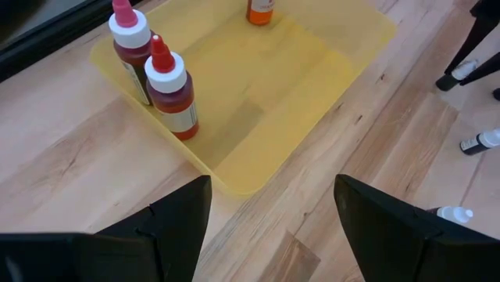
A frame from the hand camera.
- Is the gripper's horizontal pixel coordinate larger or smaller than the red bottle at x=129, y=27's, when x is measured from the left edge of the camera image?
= larger
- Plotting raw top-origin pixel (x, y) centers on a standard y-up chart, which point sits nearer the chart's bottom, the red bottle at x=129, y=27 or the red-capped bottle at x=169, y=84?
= the red bottle
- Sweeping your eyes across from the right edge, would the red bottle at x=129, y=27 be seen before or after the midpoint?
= after
